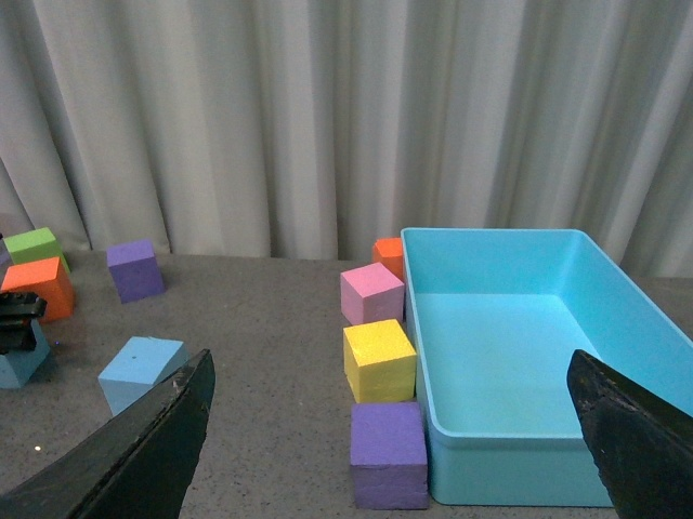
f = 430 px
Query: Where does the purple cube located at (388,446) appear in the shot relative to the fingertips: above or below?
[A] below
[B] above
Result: [A] below
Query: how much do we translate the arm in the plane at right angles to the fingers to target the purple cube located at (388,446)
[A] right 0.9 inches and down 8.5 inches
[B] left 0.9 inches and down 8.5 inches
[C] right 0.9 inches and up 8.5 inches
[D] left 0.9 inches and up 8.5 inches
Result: [A] right 0.9 inches and down 8.5 inches
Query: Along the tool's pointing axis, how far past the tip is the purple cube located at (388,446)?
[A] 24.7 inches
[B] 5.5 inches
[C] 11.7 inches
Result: [B] 5.5 inches
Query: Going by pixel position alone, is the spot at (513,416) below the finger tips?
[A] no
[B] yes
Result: [B] yes
